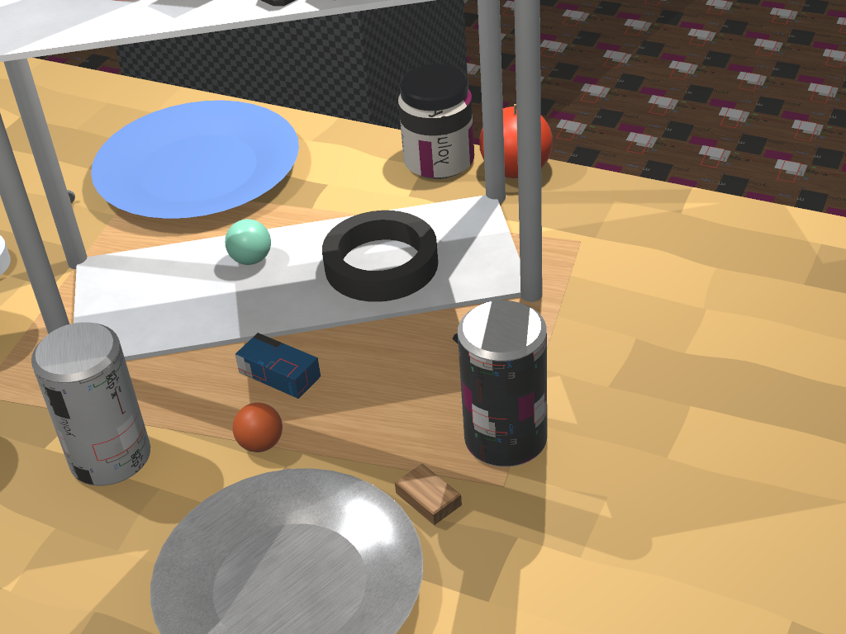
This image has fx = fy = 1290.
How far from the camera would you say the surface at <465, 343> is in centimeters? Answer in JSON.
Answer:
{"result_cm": 94.6}
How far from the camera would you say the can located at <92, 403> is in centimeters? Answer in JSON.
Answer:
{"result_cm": 96.4}
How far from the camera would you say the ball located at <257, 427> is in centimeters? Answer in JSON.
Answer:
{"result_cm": 101.6}
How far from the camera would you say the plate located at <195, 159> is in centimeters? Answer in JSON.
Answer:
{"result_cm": 136.1}
